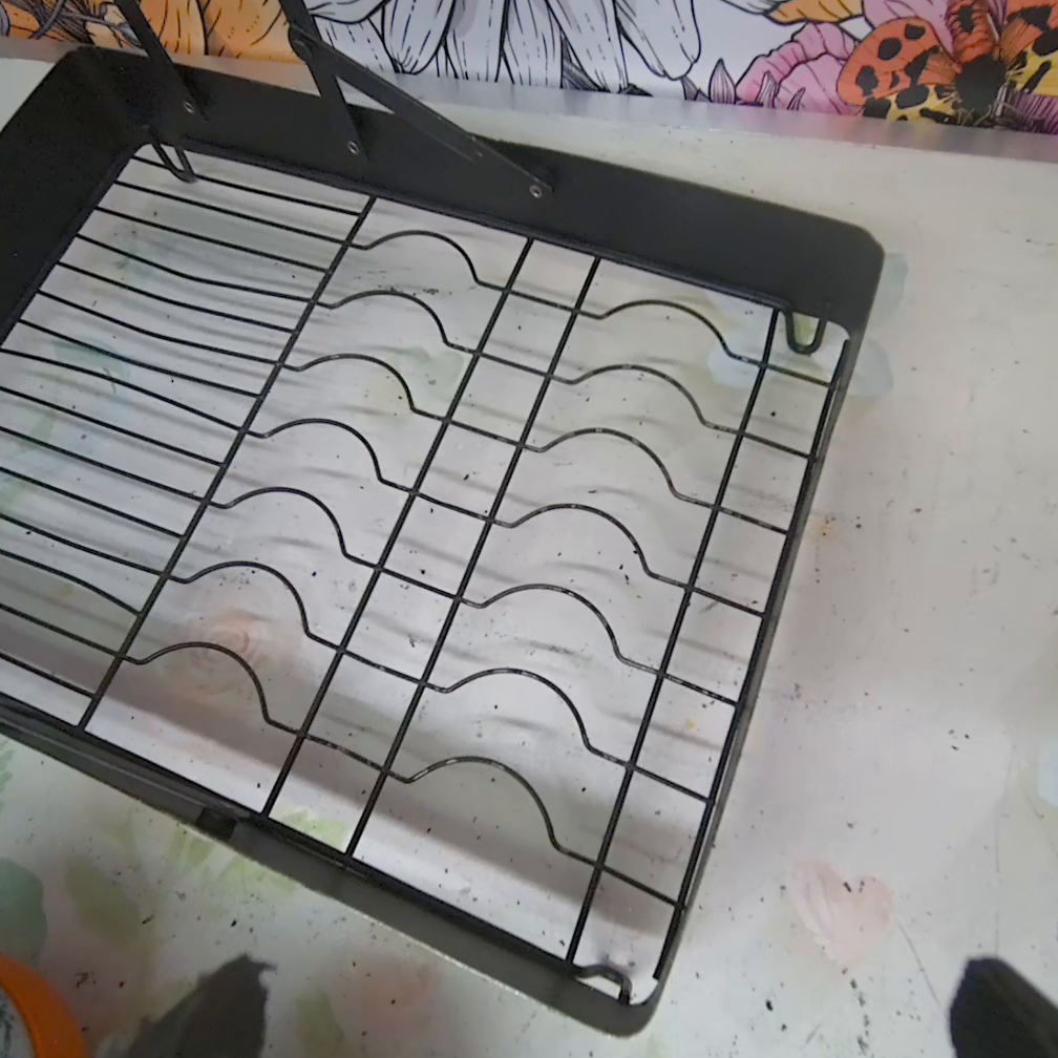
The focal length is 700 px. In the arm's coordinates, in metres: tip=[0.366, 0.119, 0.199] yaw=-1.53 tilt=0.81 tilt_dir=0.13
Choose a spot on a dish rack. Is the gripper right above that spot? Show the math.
Dish rack: pixel (297, 452)
Going straight down, the gripper lands at: (647, 911)
Offset right in the image ≈ -0.160 m
Offset up in the image ≈ 0.187 m
Image right, in the arm's axes = (cos(yaw), sin(yaw)) = (cos(-1.53), sin(-1.53)) = (0.041, -0.999)
Image up, in the arm's axes = (-sin(yaw), cos(yaw)) = (0.999, 0.041)
Move = offset right · image right + offset up · image up = -0.160 · (0.041, -0.999) + 0.187 · (0.999, 0.041) = (0.180, 0.168) m
Goal = tip + move = (0.366, 0.119) + (0.180, 0.168) = (0.546, 0.287) m
Length of the move = √(0.180² + 0.168²) = 0.246 m
Lined up (within 0.02 m)? 0.246 ≥ 0.02, so no
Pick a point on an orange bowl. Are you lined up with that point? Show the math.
Orange bowl: pixel (53, 1025)
Going straight down, the gripper lands at: (647, 911)
Offset right in the image ≈ -0.198 m
Offset up in the image ≈ -0.030 m
Image right, in the arm's axes = (cos(yaw), sin(yaw)) = (cos(-1.53), sin(-1.53)) = (0.041, -0.999)
Image up, in the arm's axes = (-sin(yaw), cos(yaw)) = (0.999, 0.041)
Move = offset right · image right + offset up · image up = -0.198 · (0.041, -0.999) + (-0.030) · (0.999, 0.041) = (-0.038, 0.197) m
Goal = tip + move = (0.366, 0.119) + (-0.038, 0.197) = (0.328, 0.316) m
Length of the move = √((-0.038)² + 0.197²) = 0.201 m
Lined up (within 0.02 m)? 0.201 ≥ 0.02, so no
